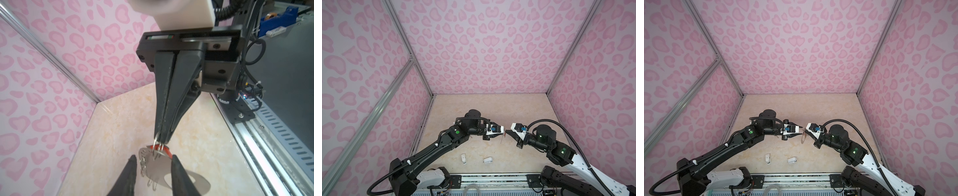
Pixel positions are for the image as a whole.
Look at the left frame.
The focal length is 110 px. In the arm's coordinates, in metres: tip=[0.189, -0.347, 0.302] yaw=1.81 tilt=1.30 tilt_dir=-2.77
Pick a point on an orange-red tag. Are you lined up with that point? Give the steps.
Orange-red tag: pixel (168, 152)
Spot straight below the gripper: (162, 170)
Offset right in the picture ≈ 0.012 m
Offset up in the picture ≈ 0.010 m
Picture right, in the arm's axes = (cos(yaw), sin(yaw)) = (cos(1.81), sin(1.81)) = (-0.237, 0.972)
Picture up, in the arm's axes = (-sin(yaw), cos(yaw)) = (-0.972, -0.237)
Move = offset right * picture right + offset up * picture up = 0.012 * (-0.237, 0.972) + 0.010 * (-0.972, -0.237) = (-0.013, 0.009) m
Target = tip + move = (0.189, -0.347) + (-0.013, 0.009) = (0.176, -0.338) m
Distance to move = sqrt((-0.013)^2 + 0.009^2) = 0.016 m
Lined up (within 0.02 m)? 0.016 < 0.02, so yes
